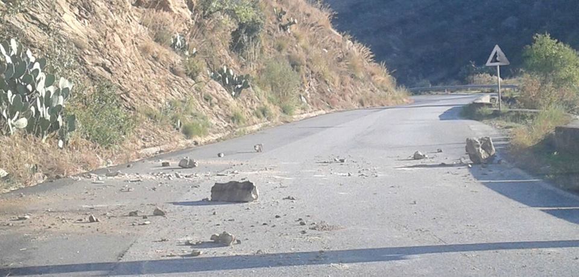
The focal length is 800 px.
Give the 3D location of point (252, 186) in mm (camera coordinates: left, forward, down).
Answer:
(505, 10953, 652)

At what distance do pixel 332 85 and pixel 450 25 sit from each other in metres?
35.0

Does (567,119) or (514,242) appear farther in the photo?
(567,119)

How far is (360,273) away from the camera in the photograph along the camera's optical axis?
6.97 m

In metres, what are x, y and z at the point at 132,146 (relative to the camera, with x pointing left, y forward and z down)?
(3.48, 17.83, 0.17)

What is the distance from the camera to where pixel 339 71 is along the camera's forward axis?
48281mm

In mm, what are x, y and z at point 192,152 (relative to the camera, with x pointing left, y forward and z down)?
(2237, 18484, 312)

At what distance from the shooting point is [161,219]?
31.6ft

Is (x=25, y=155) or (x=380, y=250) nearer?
(x=380, y=250)

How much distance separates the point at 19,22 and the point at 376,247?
41.8 ft

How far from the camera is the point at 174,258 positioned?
7.61 metres

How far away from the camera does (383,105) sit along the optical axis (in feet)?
165

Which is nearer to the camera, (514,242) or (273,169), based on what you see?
(514,242)

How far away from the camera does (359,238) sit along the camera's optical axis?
841cm

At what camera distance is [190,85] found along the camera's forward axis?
25.3 metres

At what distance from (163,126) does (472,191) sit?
1070 centimetres

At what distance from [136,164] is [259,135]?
8328mm

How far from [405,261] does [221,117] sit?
61.4ft

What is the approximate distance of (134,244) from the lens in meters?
8.20

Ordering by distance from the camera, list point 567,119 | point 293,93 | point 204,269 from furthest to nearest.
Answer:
1. point 293,93
2. point 567,119
3. point 204,269

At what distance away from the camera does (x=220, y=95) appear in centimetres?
2714

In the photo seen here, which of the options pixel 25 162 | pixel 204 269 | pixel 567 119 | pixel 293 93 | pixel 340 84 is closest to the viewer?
pixel 204 269

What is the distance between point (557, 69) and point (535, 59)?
98cm
